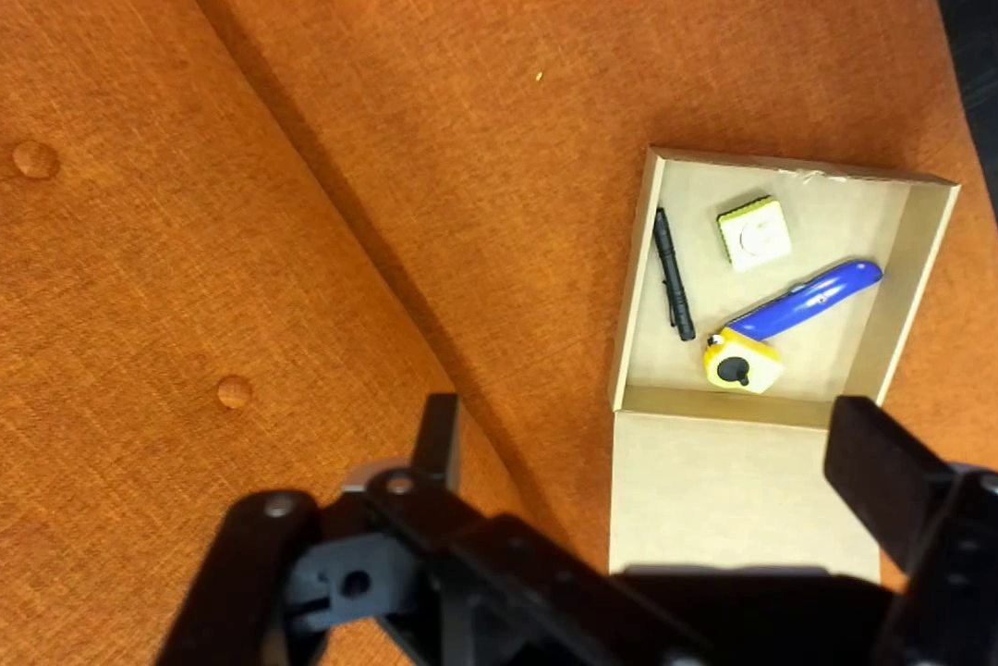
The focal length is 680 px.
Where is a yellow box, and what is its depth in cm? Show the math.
Position in the image: (755, 233)
Edges: (726, 244), (785, 224)
Apparent size = √((785 - 726)² + (244 - 224)²) = 62 px
Real size ≈ 5.3 cm
Distance from the camera = focal length · real size / apparent size = 680 · 5.3 / 62 = 58.1 cm
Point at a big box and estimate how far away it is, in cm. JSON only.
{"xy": [900, 288], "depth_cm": 60.8}
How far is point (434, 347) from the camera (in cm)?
70.6
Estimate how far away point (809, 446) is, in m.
0.69
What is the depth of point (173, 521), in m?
0.42
